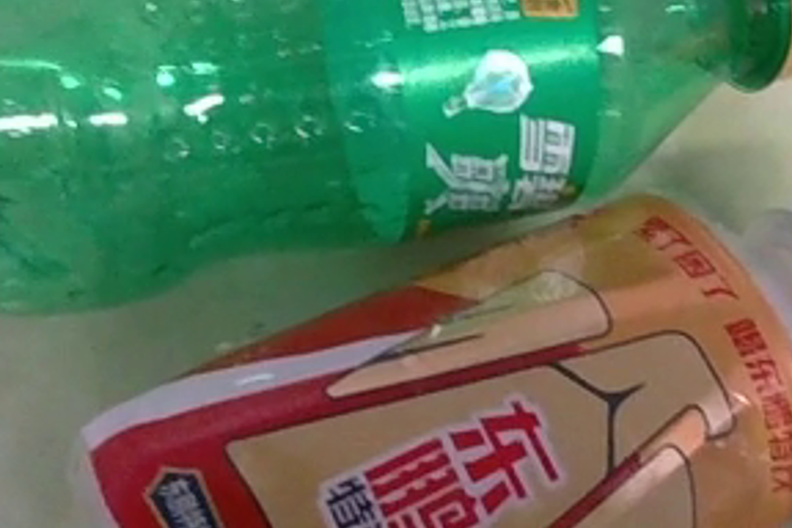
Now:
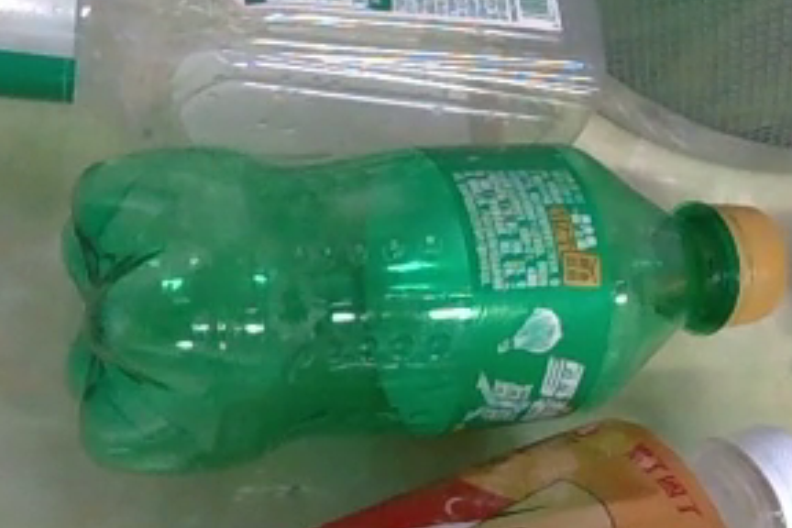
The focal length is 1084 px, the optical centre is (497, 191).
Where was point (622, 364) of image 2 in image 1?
[633, 123]
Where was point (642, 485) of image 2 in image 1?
[653, 267]
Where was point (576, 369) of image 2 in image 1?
[564, 132]
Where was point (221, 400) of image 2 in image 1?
[85, 213]
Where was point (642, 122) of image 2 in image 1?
out of view
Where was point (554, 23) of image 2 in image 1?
out of view
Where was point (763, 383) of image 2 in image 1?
out of view
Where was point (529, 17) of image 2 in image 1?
out of view
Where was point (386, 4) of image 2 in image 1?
out of view
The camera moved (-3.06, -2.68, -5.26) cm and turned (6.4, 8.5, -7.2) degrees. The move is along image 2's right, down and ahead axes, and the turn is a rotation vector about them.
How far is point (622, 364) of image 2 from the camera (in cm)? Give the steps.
In image 1: (633, 123)
Lens distortion: small
With the camera's turn undone = (633, 123) rotated by (-6.4, -8.5, 7.2) degrees = (472, 252)
Disparity in x = 472 - 622 = -150 px
Pixels from centre = 472 - 497 = -25 px
Depth = (focal length * move right - pixels from centre * move ahead) / disparity = (1084 * (-3.06) - (-25) * (-5.26)) / (-150) = (-3317.04 - 131.5) / (-150) = -3448.54 / (-150) = 23.0 cm
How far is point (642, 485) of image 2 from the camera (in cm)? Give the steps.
In image 1: (653, 267)
Lens distortion: small
With the camera's turn undone = (653, 267) rotated by (-6.4, -8.5, 7.2) degrees = (474, 398)
Disparity in x = 474 - 642 = -168 px
Pixels from centre = 474 - 497 = -23 px
Depth = (focal length * move right - pixels from centre * move ahead) / disparity = (1084 * (-3.06) - (-23) * (-5.26)) / (-168) = (-3317.04 - 120.98) / (-168) = -3438.02 / (-168) = 20.5 cm
